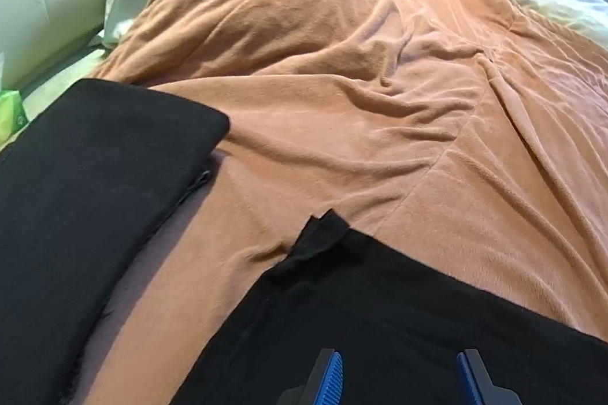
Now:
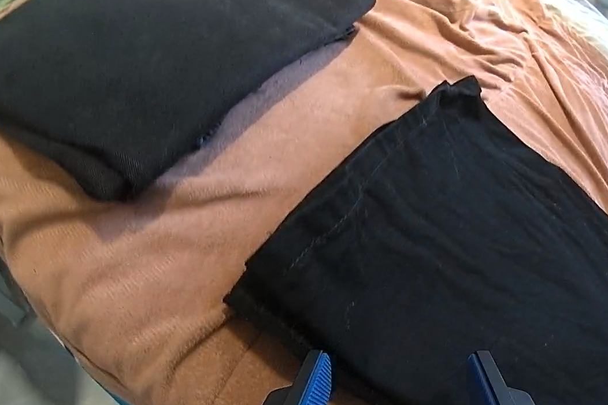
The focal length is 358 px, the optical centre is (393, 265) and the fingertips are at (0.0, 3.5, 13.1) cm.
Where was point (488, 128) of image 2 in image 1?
[375, 271]
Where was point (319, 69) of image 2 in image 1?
[174, 243]
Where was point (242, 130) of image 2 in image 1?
[95, 374]
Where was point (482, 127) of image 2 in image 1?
[365, 273]
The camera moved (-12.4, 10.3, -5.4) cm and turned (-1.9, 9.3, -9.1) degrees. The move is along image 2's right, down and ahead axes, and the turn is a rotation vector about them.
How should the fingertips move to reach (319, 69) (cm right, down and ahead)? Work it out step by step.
Match in image 1: (174, 243)
Lens distortion: too large to triangulate
Depth ~ 23.6 cm
Right of the camera ~ -5.6 cm
Down from the camera ~ -14.8 cm
Offset = (right, down, depth) - fingertips = (-5.6, -14.8, 23.6) - (0.0, 3.5, 13.1) = (-5.6, -18.3, 10.5) cm
Would the fingertips close on that exact spot? no
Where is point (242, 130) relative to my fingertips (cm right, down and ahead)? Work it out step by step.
Match in image 1: (95, 374)
Lens distortion: too large to triangulate
Depth ~ 17.3 cm
Right of the camera ~ -8.3 cm
Down from the camera ~ -7.4 cm
Offset = (right, down, depth) - fingertips = (-8.3, -7.4, 17.3) - (0.0, 3.5, 13.1) = (-8.3, -10.9, 4.2) cm
Would the fingertips close on that exact spot? no
